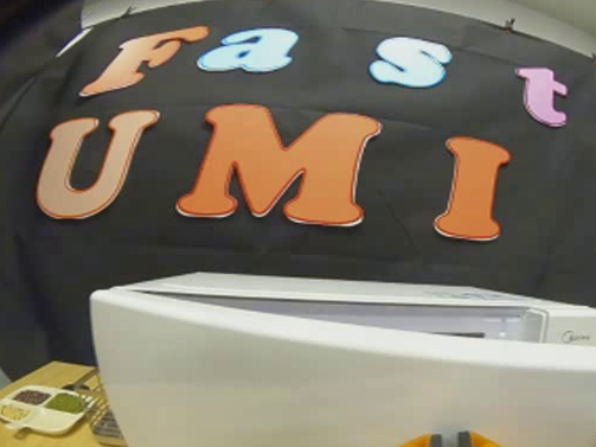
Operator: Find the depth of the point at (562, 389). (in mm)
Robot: about 102 millimetres
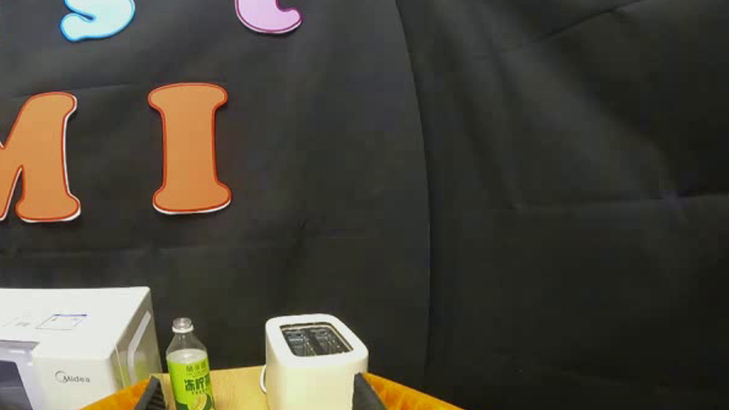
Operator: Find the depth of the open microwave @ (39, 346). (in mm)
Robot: about 244 millimetres
